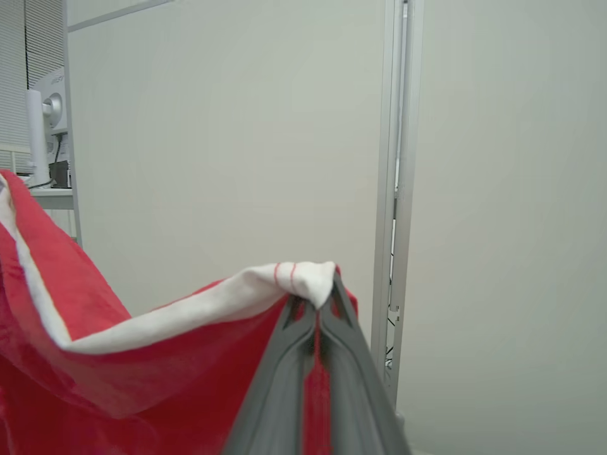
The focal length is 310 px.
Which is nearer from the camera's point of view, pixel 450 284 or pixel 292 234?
pixel 450 284

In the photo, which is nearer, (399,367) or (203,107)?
(399,367)

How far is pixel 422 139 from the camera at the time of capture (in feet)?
2.11

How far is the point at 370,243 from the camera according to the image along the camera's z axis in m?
0.69

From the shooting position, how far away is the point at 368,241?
689 millimetres

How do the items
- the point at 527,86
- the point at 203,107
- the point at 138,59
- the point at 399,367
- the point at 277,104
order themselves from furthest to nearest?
the point at 138,59, the point at 203,107, the point at 277,104, the point at 399,367, the point at 527,86

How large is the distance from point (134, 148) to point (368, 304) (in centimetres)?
80.2

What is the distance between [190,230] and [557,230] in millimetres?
849

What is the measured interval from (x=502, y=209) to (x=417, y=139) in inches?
8.54

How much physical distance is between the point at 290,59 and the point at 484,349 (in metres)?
0.76

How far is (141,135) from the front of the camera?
0.94 metres

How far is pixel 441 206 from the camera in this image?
633 millimetres

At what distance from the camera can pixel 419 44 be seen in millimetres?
642

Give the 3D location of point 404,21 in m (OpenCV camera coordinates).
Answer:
(0.205, -0.417, 0.648)

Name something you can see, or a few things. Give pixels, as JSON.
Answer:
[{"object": "garment", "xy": [99, 354]}]

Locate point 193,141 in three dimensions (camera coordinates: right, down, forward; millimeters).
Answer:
(-295, -230, 864)

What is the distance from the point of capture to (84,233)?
1044 mm

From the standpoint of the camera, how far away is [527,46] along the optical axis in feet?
1.86
